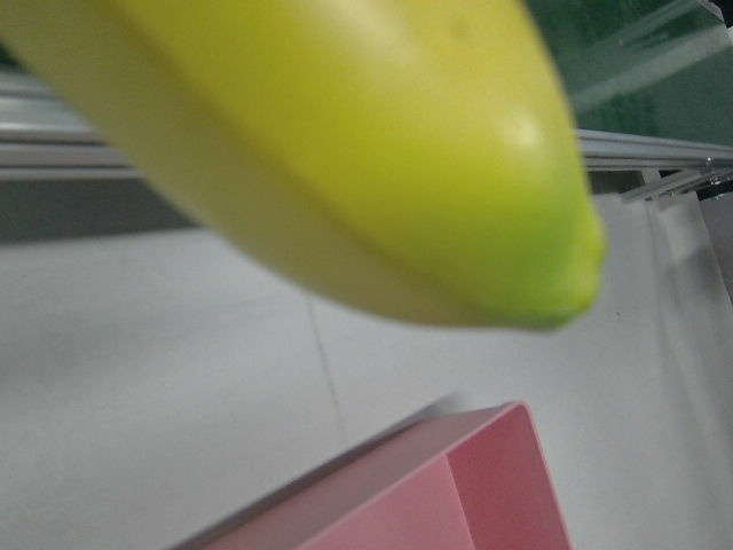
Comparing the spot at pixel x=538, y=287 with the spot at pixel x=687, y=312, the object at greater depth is the spot at pixel x=687, y=312.
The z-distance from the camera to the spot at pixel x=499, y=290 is 119 millimetres.
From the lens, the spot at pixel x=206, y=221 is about 130 millimetres away.
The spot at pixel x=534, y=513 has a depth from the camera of 453 millimetres.
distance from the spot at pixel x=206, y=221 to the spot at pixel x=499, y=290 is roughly 72 millimetres
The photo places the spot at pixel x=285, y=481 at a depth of 399 millimetres.
